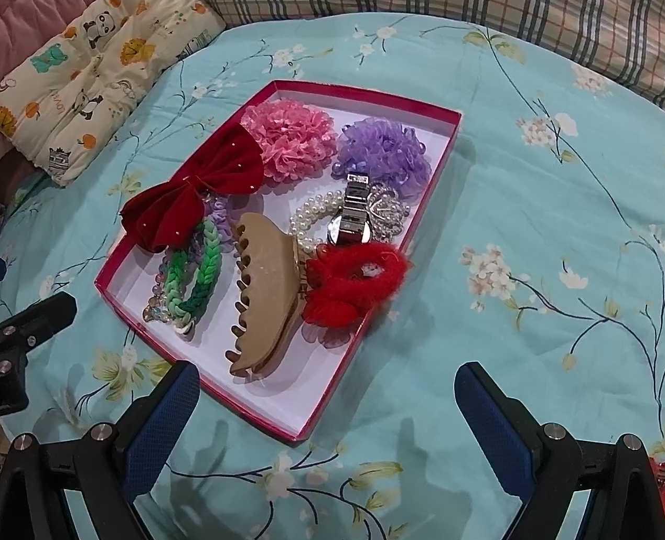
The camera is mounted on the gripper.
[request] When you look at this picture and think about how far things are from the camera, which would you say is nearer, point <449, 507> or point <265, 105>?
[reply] point <449, 507>
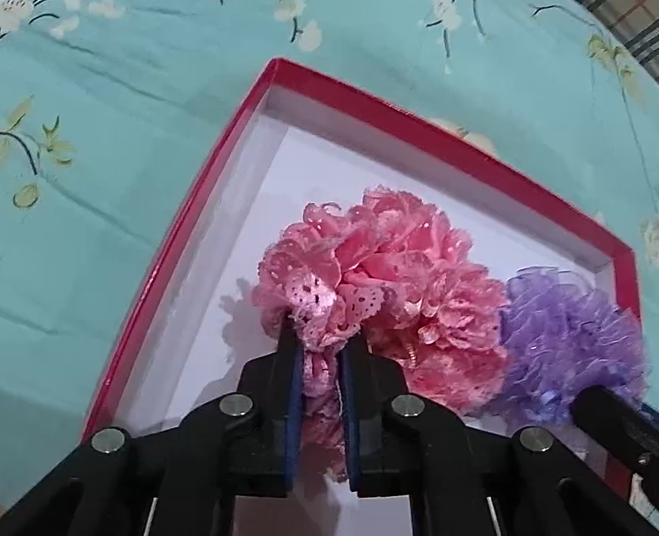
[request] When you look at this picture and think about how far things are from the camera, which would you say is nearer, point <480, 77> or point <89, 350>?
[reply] point <89, 350>
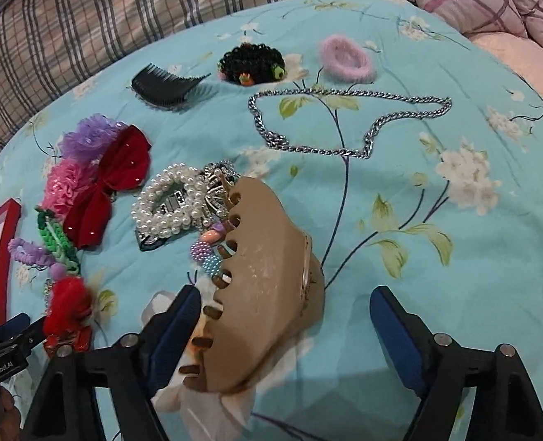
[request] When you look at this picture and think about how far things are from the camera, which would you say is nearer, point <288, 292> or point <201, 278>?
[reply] point <288, 292>
